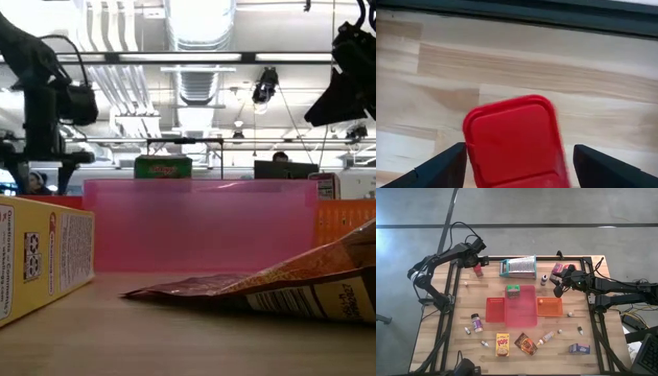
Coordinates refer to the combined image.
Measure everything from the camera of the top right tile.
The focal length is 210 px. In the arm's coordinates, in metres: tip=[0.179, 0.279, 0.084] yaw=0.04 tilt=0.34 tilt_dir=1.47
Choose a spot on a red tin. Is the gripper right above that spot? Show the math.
Red tin: pixel (515, 159)
Spot straight below the gripper: (521, 152)
Offset right in the image ~ -0.004 m
Offset up in the image ~ -0.003 m
Image right, in the arm's axes = (cos(yaw), sin(yaw)) = (cos(0.04), sin(0.04)) = (0.999, 0.040)
Image up, in the arm's axes = (-sin(yaw), cos(yaw)) = (-0.040, 0.999)
Move = offset right * image right + offset up * image up = -0.004 * (0.999, 0.040) + (-0.003) * (-0.040, 0.999) = (-0.004, -0.003) m
Target = tip + move = (0.179, 0.279) + (-0.004, -0.003) = (0.175, 0.276) m
Length of the move = sqrt((-0.004)**2 + (-0.003)**2) = 0.005 m
Lined up (within 0.02 m)? 0.005 < 0.02, so yes
